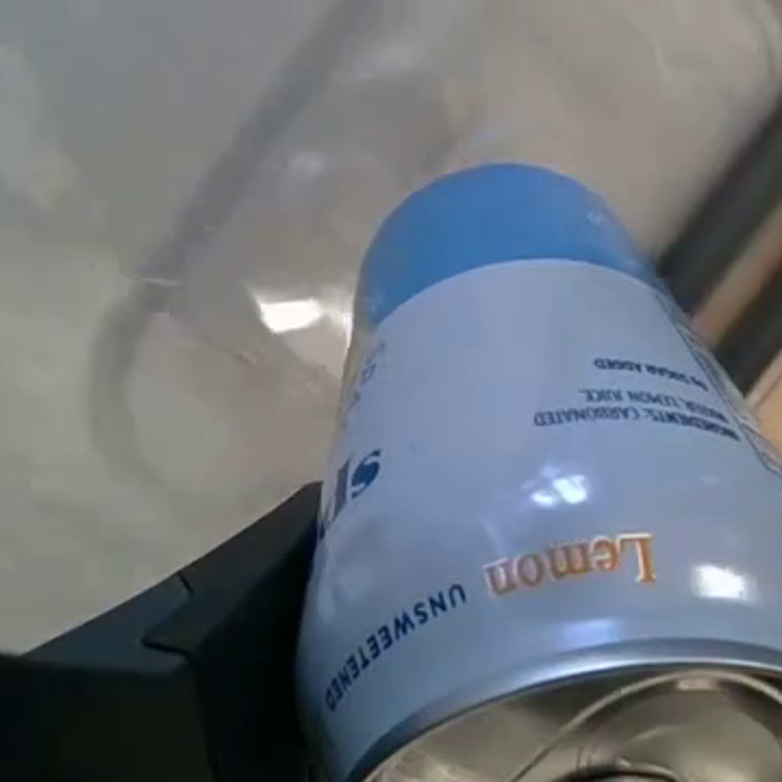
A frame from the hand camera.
The can at (581, 604) sits 0.048 m from the gripper's fingertips.
